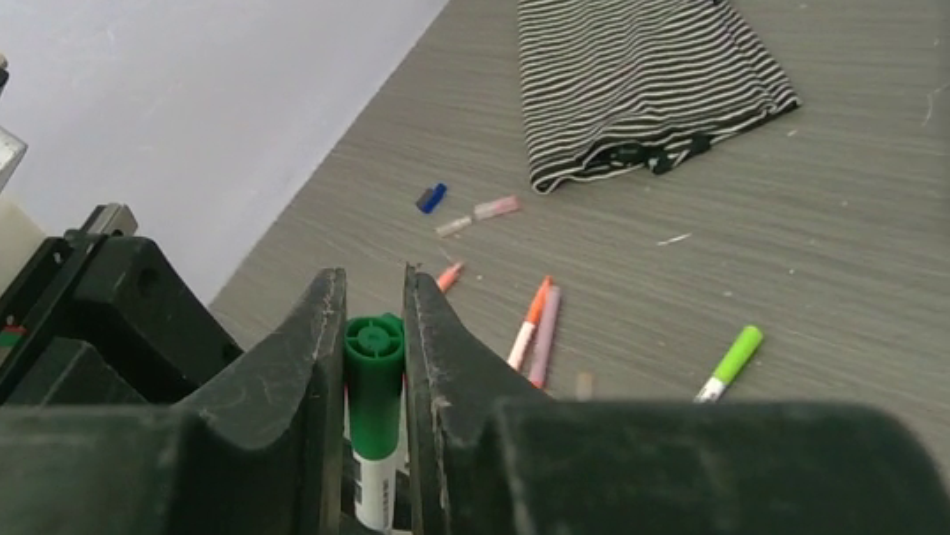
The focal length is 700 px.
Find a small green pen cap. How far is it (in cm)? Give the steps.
Location: (749, 339)
Edge pixels: (720, 381), (756, 329)
Size in the image = √((756 − 720)² + (381 − 329)²) = 63 px
Physical size ≈ 4.1 cm
Depth = focal length × physical size ÷ size in the image = 700 × 4.1 ÷ 63 = 45.6 cm
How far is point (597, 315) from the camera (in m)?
0.52
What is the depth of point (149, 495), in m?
0.04
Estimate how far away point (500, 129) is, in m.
0.69
